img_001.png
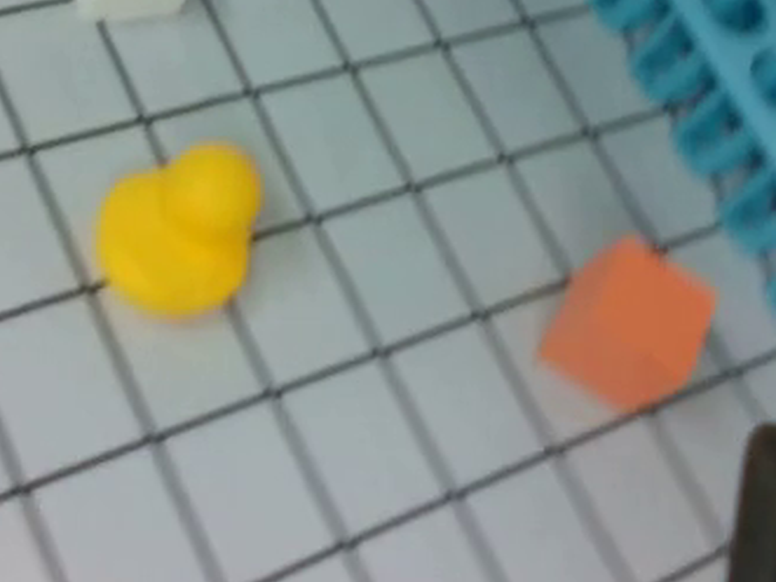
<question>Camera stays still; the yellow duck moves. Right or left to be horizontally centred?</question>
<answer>right</answer>
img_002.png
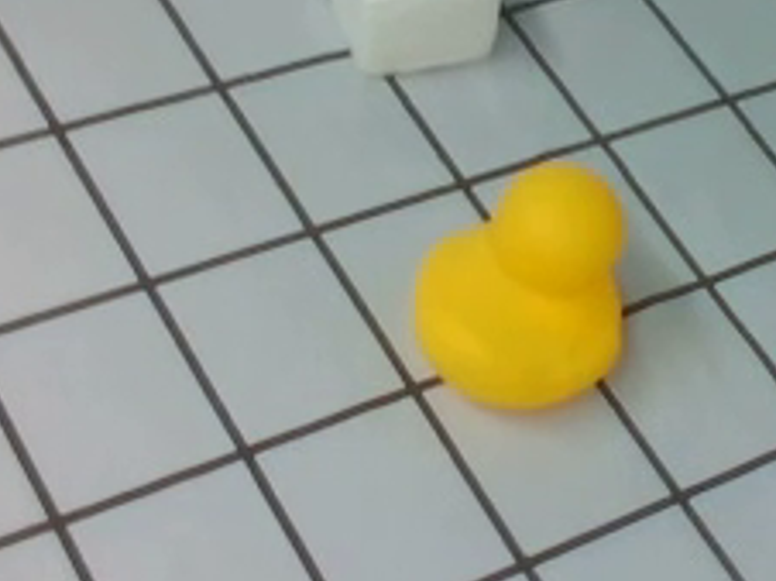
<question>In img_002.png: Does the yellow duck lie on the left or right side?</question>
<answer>right</answer>
